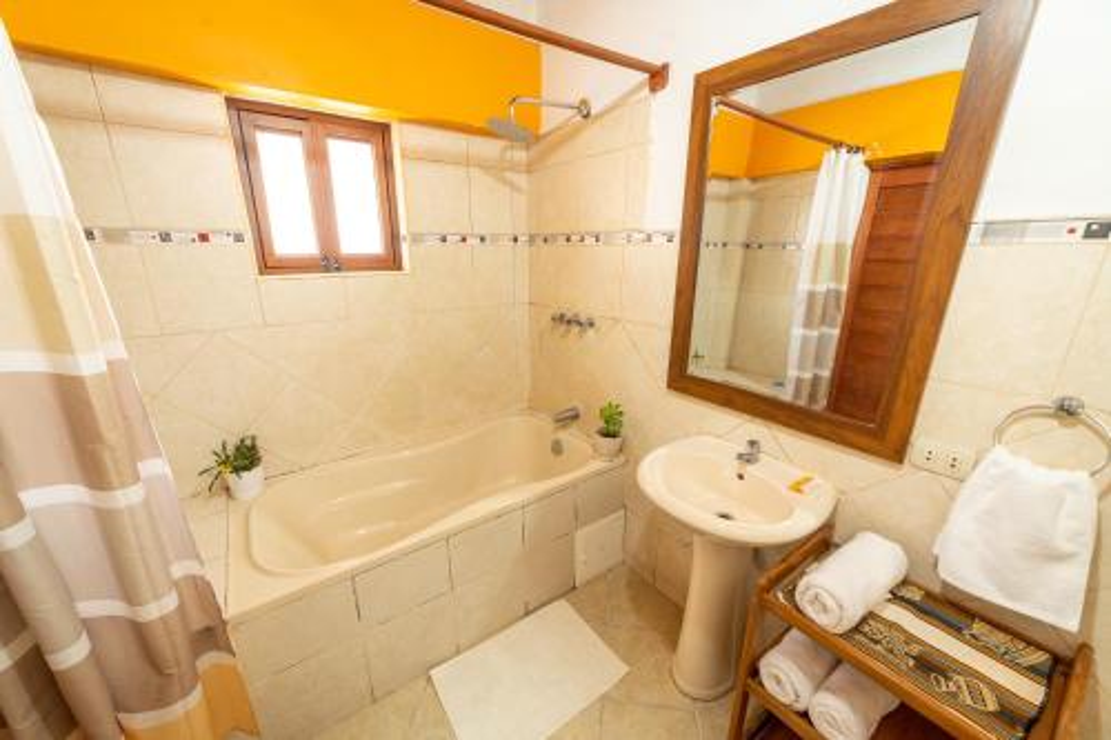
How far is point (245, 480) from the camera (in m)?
1.696
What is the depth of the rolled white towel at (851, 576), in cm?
98.7
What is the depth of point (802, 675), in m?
1.056
